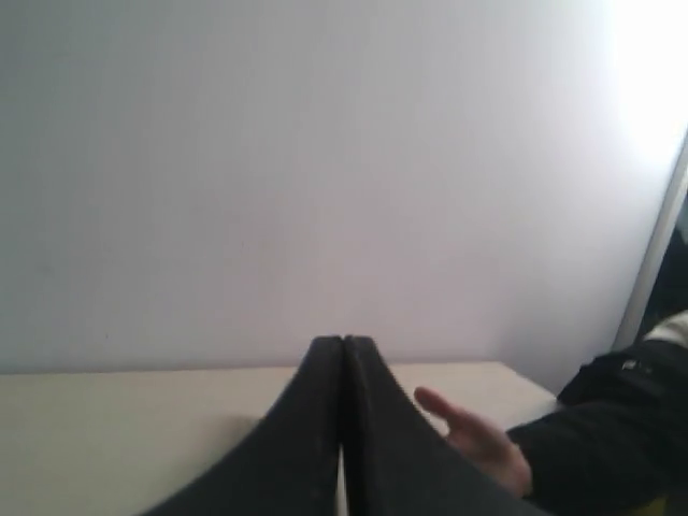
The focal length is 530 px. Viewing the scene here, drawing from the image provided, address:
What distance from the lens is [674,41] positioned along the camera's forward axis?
3.427 ft

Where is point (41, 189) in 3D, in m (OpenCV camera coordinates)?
(-0.321, -0.047, 0.571)

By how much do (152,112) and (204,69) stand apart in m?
0.08

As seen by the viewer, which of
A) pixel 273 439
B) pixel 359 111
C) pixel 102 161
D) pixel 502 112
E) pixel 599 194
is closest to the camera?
pixel 273 439

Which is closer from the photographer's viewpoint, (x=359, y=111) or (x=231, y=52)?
(x=231, y=52)

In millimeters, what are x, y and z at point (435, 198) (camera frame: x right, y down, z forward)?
(156, -59, 877)

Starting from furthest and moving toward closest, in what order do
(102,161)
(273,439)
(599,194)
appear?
(599,194) → (102,161) → (273,439)

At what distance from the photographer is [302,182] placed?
0.74 m

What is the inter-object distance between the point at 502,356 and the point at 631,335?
1.421ft

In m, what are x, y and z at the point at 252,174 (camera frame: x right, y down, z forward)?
(-0.118, -0.078, 0.696)

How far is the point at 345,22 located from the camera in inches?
27.08

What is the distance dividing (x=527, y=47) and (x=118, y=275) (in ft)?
2.30

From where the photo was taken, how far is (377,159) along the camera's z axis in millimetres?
792

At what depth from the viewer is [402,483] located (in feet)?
0.21

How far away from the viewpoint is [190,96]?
0.62 meters

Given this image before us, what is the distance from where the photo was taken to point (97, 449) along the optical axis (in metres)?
0.52

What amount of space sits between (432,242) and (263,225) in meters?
0.32

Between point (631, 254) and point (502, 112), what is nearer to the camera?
point (502, 112)

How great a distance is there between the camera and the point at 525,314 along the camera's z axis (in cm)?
110.9

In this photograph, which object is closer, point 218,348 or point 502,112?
point 218,348

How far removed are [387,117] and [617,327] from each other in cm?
92.1

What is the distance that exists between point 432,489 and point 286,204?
68.5 centimetres

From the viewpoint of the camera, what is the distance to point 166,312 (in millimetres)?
696
